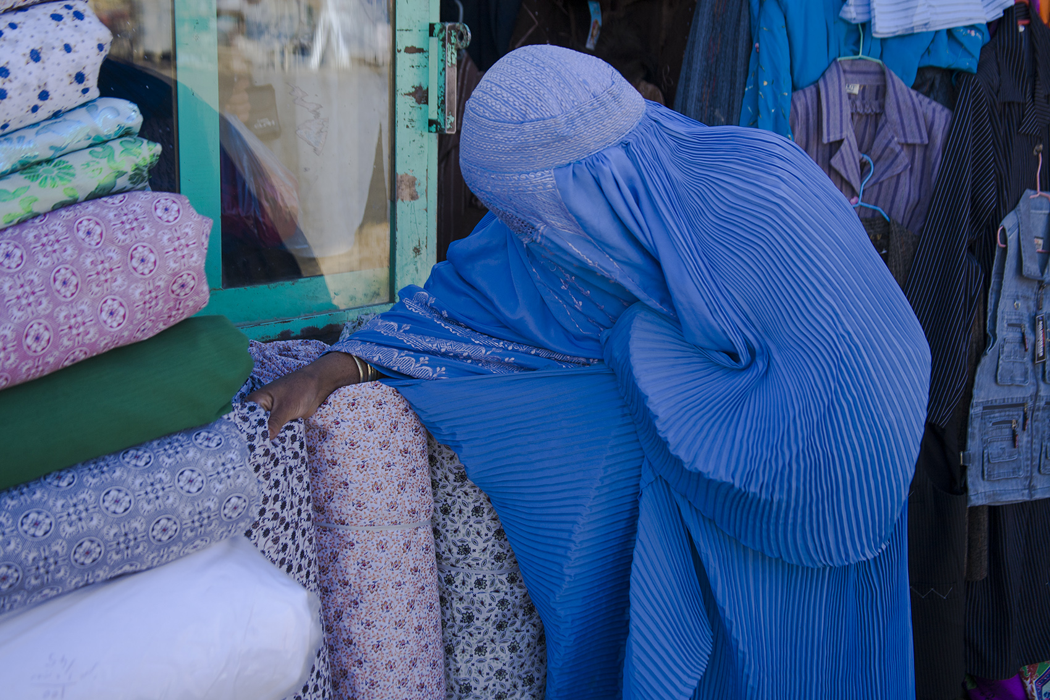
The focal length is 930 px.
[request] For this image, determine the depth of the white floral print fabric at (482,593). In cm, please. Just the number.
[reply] 117.3
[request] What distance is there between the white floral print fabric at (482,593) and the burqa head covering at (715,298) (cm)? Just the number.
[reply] 47.6
